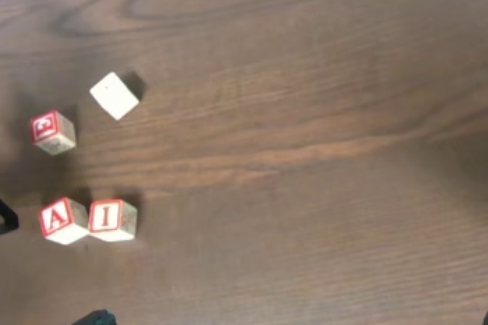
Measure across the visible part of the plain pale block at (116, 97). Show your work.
True span ≈ 3.9 cm
Edges: (101, 81), (128, 111)
Span in pixels = √((128 − 101)² + (111 − 81)²) = 40 px
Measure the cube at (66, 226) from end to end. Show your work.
True span ≈ 3.9 cm
Edges: (54, 203), (73, 240)
Span in pixels = √((73 − 54)² + (240 − 203)²) = 42 px
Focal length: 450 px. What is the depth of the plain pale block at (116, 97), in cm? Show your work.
Depth = focal length × true span ÷ span in pixels = 450 × 3.9 ÷ 40 = 43.9 cm
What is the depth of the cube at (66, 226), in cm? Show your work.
Depth = focal length × true span ÷ span in pixels = 450 × 3.9 ÷ 42 = 41.8 cm
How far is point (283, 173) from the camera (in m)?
0.425
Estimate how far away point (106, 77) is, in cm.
46.3
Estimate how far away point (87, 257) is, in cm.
42.9
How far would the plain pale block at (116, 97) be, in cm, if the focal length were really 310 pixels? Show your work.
Depth = focal length × true span ÷ span in pixels = 310 × 3.9 ÷ 40 = 30.2 cm
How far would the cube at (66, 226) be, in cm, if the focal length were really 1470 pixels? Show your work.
Depth = focal length × true span ÷ span in pixels = 1470 × 3.9 ÷ 42 = 136.5 cm
